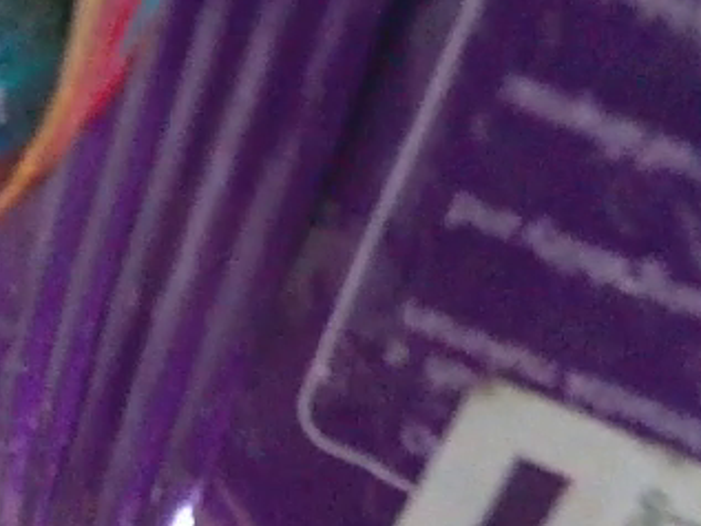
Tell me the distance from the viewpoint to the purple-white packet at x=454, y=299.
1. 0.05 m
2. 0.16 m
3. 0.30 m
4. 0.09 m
1
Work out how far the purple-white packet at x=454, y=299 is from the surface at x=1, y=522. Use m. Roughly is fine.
0.04 m
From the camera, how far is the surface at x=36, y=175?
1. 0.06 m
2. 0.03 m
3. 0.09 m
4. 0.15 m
1
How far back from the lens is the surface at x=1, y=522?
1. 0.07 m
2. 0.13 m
1
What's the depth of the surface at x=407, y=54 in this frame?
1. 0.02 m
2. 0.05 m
2
